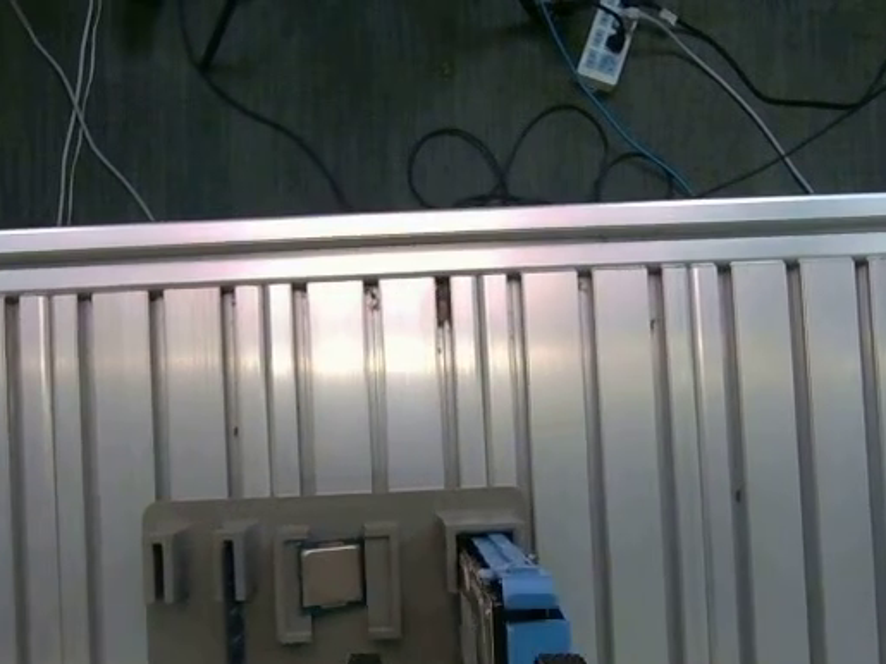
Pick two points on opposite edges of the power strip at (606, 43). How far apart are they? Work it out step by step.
Actual size ≈ 7.8 cm
Endpoints: (586, 37), (628, 50)
Apparent size = √((628 − 586)² + (50 − 37)²) = 44 px
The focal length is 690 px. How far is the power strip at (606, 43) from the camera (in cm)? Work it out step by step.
Depth = focal length × actual size / apparent size = 690 × 7.8 / 44 = 122.3 cm
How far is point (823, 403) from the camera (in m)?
0.384
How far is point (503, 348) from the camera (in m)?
0.381
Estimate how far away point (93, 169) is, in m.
1.233
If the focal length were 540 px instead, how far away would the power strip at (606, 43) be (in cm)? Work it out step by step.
Depth = focal length × actual size / apparent size = 540 × 7.8 / 44 = 95.7 cm
